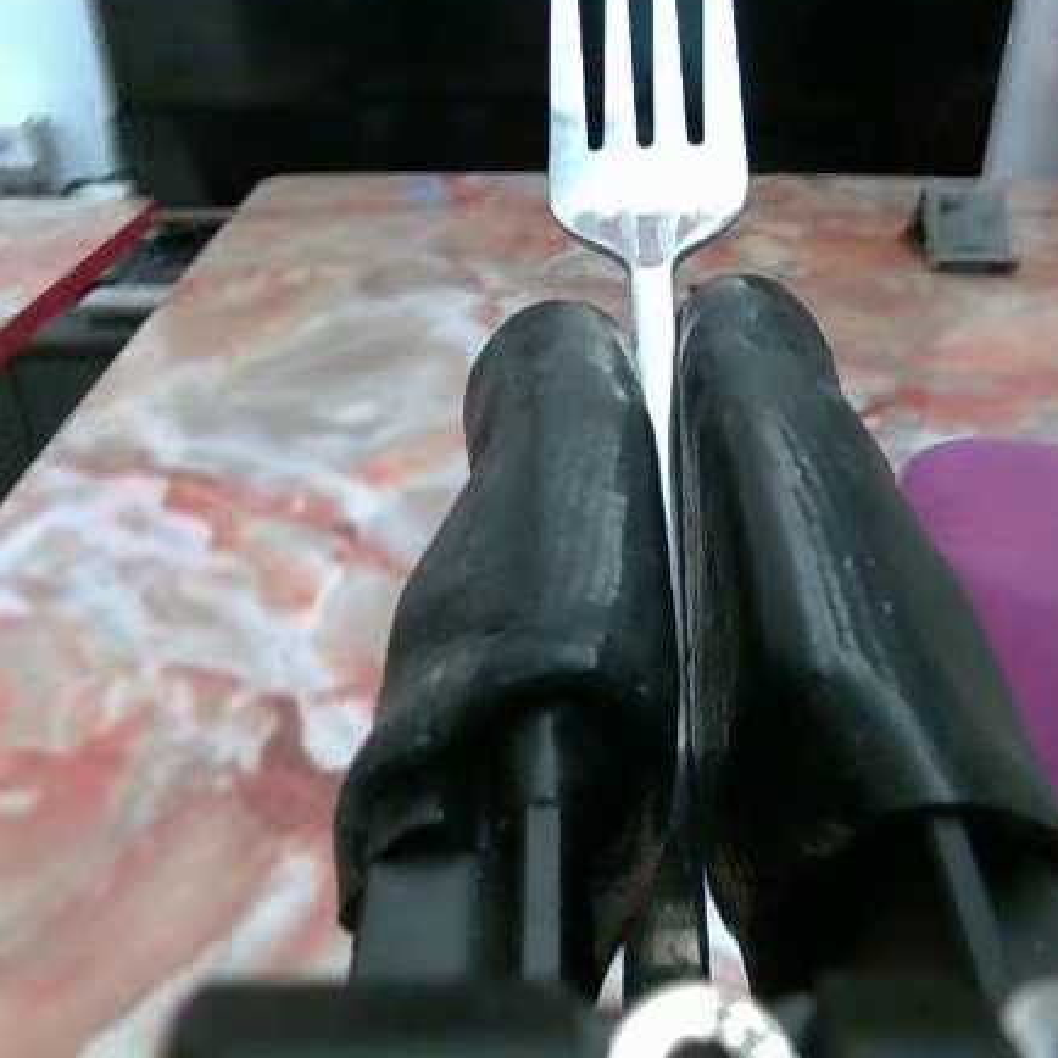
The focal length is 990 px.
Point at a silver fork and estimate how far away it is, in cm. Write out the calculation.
Position in the image: (639, 203)
Opposite edges: (564, 226), (727, 226)
Apparent size = 727 - 564 = 163 px
Physical size ≈ 1.9 cm
Depth = focal length × physical size / apparent size = 990 × 1.9 / 163 = 11.5 cm
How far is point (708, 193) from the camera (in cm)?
11.5
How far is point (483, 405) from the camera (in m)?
0.087
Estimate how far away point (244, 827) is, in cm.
26.5
